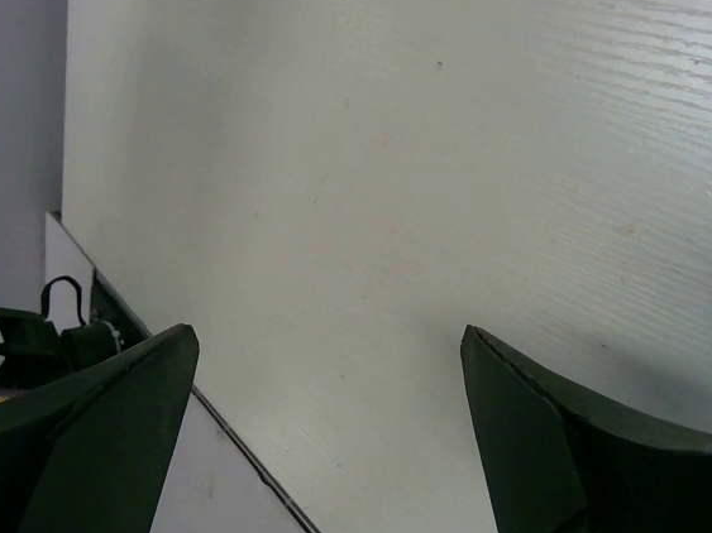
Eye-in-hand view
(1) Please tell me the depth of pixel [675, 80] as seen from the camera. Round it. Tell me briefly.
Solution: From the lens, pixel [675, 80] is about 19 cm away.
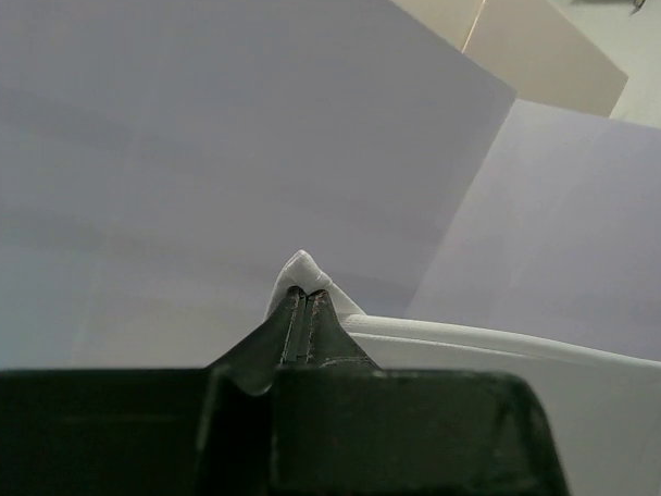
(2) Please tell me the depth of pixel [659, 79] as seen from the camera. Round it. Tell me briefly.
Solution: From the lens, pixel [659, 79] is about 236 cm away.
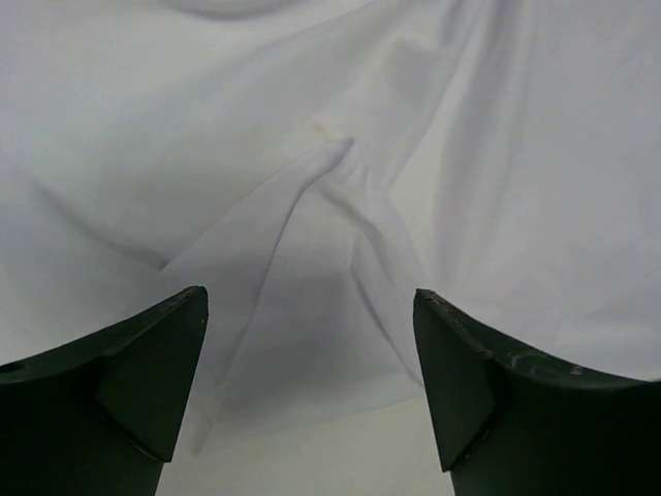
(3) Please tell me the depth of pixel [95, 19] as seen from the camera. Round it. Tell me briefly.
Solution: From the lens, pixel [95, 19] is about 16 cm away.
